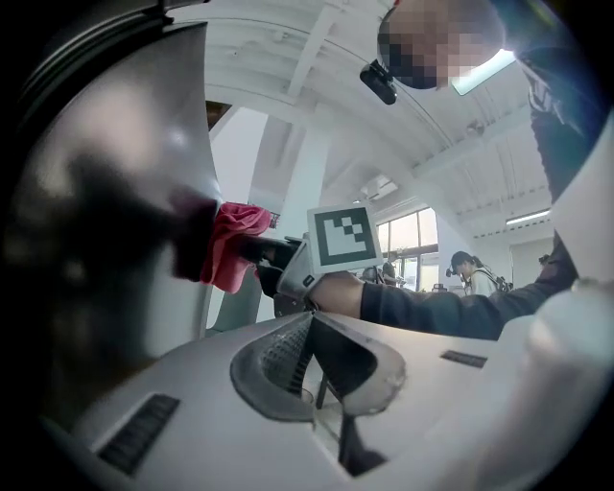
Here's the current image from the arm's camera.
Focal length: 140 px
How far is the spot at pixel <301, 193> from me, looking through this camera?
approx. 0.93 m

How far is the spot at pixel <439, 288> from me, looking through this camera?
approx. 3.39 m

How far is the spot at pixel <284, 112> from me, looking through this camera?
approx. 1.19 m

